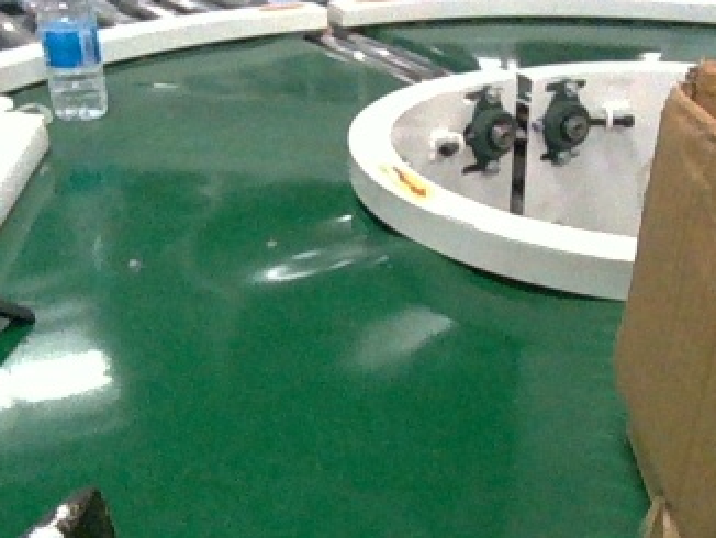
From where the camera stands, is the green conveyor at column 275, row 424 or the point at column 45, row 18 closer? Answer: The green conveyor at column 275, row 424.
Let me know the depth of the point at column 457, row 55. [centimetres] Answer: ~129.4 cm.
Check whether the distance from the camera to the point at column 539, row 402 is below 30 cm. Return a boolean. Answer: False
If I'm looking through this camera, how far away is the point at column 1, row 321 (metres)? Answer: ~0.623 m.
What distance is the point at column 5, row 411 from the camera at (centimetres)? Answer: ~53.0 cm.
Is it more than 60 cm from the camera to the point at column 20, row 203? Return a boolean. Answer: True
